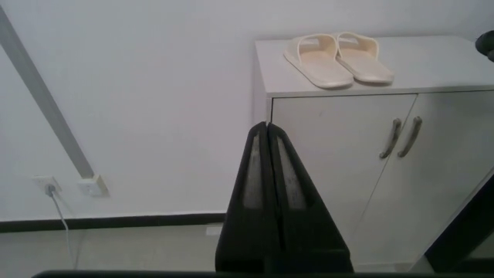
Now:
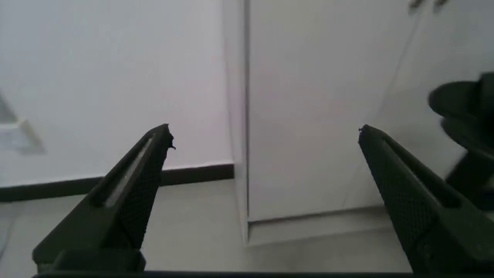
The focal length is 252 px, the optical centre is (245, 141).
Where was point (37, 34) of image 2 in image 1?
[120, 125]
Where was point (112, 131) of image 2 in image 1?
[161, 185]
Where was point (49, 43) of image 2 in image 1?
[126, 130]
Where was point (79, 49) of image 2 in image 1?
[147, 134]
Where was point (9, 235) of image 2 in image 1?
[79, 256]
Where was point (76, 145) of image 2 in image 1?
[133, 193]
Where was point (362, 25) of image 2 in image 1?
[347, 168]
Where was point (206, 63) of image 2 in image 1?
[238, 145]
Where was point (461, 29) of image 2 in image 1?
[417, 168]
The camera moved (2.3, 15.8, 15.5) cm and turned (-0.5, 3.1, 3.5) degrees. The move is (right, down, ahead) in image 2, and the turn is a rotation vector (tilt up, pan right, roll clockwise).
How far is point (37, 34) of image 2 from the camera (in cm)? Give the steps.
Same point in image 1: (120, 125)
Lens distortion: small
With the camera's turn undone = (120, 125) rotated by (0.5, -3.1, -3.5) degrees = (102, 131)
Shift in y = 131 - 34 = 97 px
Pixels from centre = 131 - 141 = -10 px
Depth = (focal length * move down - pixels from centre * move ahead) / shift = (252 * 15.8 - (-10) * 15.5) / 97 = (3981.6 - (-155)) / 97 = 4136.6 / 97 = 42.6 cm
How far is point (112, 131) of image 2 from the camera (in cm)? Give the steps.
Same point in image 1: (161, 185)
Lens distortion: small
With the camera's turn undone = (161, 185) rotated by (0.5, -3.1, -3.5) degrees = (149, 189)
Shift in y = 189 - 131 = 58 px
Pixels from centre = 189 - 141 = 48 px
Depth = (focal length * move down - pixels from centre * move ahead) / shift = (252 * 15.8 - 48 * 15.5) / 58 = (3981.6 - 744) / 58 = 3237.6 / 58 = 55.8 cm
